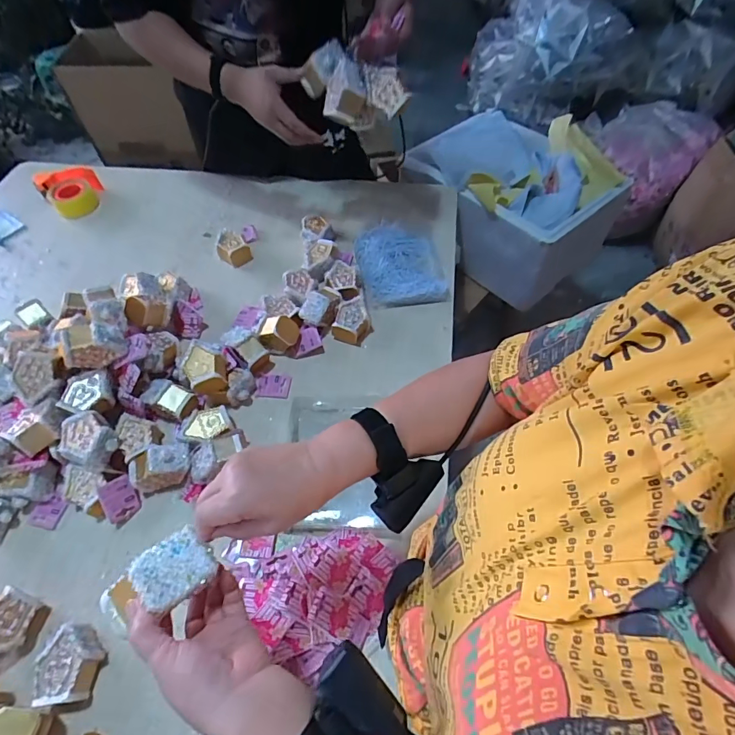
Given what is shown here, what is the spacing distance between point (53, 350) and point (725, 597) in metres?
0.880

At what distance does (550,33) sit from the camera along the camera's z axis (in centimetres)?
213.5

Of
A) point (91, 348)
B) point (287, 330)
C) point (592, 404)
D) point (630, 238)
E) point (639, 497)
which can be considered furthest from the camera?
point (630, 238)

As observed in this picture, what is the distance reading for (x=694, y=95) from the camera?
2101mm

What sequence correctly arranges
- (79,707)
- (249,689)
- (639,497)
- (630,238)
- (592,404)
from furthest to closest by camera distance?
(630,238)
(79,707)
(249,689)
(592,404)
(639,497)

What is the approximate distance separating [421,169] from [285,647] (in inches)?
44.15

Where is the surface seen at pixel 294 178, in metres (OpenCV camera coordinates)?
(-0.186, -0.485, 1.121)

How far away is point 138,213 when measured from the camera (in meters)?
1.069

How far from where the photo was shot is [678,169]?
5.784 feet

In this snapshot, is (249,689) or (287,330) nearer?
(249,689)

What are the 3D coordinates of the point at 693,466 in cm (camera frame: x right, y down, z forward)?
(12.2, 3.7, 16.3)

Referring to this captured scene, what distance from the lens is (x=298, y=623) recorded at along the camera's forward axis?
55.2 centimetres

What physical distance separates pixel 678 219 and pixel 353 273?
1325 mm

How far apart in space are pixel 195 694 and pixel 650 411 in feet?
1.098

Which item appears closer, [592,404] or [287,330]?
[592,404]

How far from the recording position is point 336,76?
0.700 metres

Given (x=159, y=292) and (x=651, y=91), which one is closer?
(x=159, y=292)

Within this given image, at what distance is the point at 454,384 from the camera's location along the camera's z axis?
1.372ft

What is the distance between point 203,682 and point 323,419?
472 mm

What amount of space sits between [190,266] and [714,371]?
3.240 ft

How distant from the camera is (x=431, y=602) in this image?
37.0cm

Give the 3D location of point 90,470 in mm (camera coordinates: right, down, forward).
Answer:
(-415, 155, 654)

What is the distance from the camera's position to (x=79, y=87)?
1.148 meters
